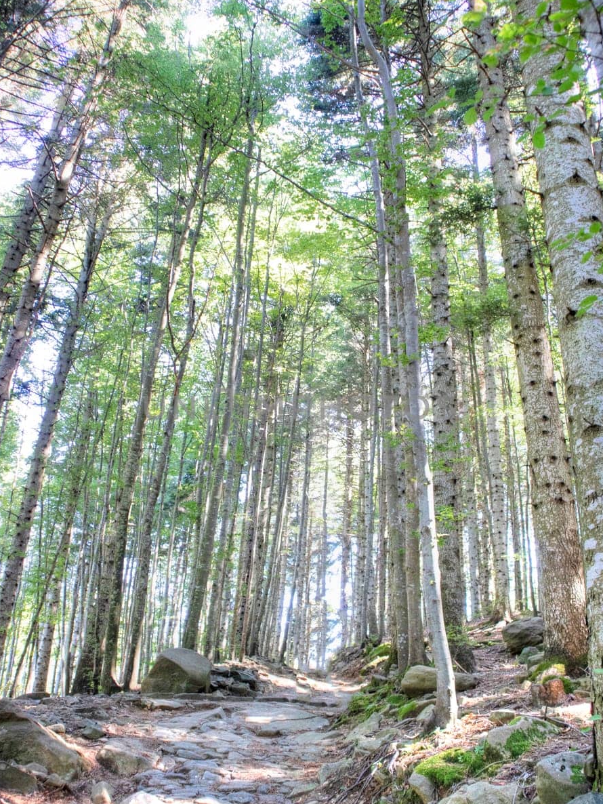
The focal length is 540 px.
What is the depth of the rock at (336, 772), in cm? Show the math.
Opposite edges: (317, 777), (352, 760)
True span ≈ 38.0 cm
Span in pixels = √((352 - 317)² + (777 - 760)²) = 39 px
Distance = focal length × true span / span in pixels = 540 × 38.0 / 39 = 526.2 cm
